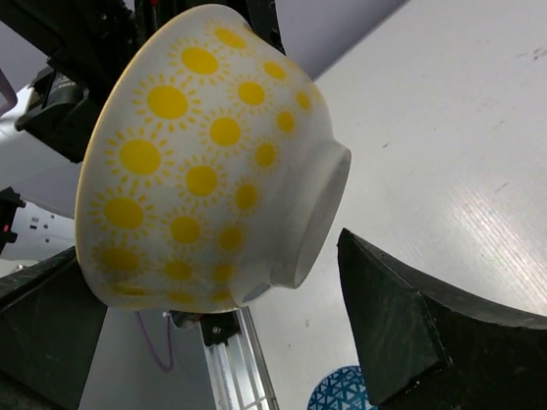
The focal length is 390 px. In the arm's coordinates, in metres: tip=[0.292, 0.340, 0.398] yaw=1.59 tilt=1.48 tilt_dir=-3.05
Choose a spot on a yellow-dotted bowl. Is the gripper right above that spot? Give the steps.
Yellow-dotted bowl: at (214, 175)
Spot straight below the gripper: (466, 369)
Error right in the image: about 0.031 m, after correcting for the viewing angle (in raw pixels, the point is left of the landing spot)
Error up in the image: about -0.006 m, after correcting for the viewing angle (in raw pixels, the point is above the landing spot)
Image right, in the arm's axes = (cos(yaw), sin(yaw)) = (cos(1.59), sin(1.59)) = (-0.019, 1.000)
Image up, in the arm's axes = (-sin(yaw), cos(yaw)) = (-1.000, -0.019)
Move = error right * image right + error up * image up = 0.031 * (-0.019, 1.000) + (-0.006) * (-1.000, -0.019) = (0.005, 0.031) m
Goal = tip + move = (0.292, 0.340) + (0.005, 0.031) = (0.297, 0.371) m
Length of the move = sqrt(0.005^2 + 0.031^2) = 0.031 m
Lined up (within 0.02 m)? 0.031 >= 0.02, so no
